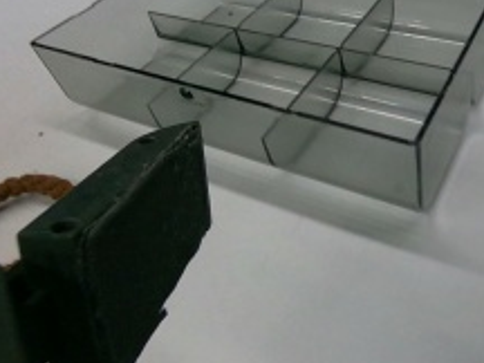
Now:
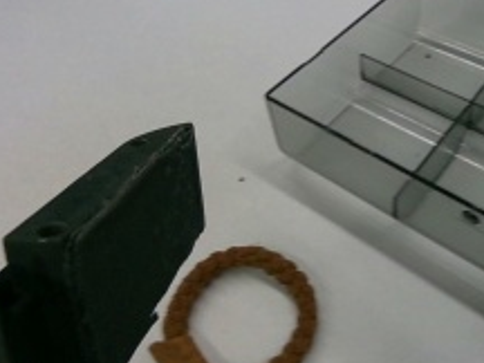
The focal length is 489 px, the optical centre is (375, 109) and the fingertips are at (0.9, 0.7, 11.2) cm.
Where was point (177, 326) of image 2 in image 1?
out of view
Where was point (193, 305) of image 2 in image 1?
out of view
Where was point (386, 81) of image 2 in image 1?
[189, 35]
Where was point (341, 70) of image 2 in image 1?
[132, 28]
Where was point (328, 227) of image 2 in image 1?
[111, 153]
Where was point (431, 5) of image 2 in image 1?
out of view
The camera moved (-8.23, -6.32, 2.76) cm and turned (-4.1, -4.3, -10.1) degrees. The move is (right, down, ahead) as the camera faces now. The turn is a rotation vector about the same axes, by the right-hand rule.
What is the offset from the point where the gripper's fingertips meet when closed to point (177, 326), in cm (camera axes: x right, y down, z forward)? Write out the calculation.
Match in image 1: out of view, so can't triangulate
Depth by eye ≈ 16.5 cm
Right of the camera = (x - centre x) · depth / focal length = (177 - 375) · 16.5 / 489 = -6.7 cm
Down from the camera = (y - centre y) · depth / focal length = (326 - 109) · 16.5 / 489 = 7.3 cm
From the fingertips = (right, down, depth) - fingertips = (-6.7, 7.3, 16.5) - (0.9, 0.7, 11.2) = (-7.6, 6.6, 5.3) cm
Would closing now pinch that exact spot? no
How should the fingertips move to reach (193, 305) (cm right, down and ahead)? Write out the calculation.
Match in image 1: out of view, so can't triangulate
Depth by eye ≈ 17.6 cm
Right of the camera = (x - centre x) · depth / focal length = (193 - 375) · 17.6 / 489 = -6.6 cm
Down from the camera = (y - centre y) · depth / focal length = (305 - 109) · 17.6 / 489 = 7.1 cm
From the fingertips = (right, down, depth) - fingertips = (-6.6, 7.1, 17.6) - (0.9, 0.7, 11.2) = (-7.5, 6.4, 6.4) cm
Would closing now pinch that exact spot? no
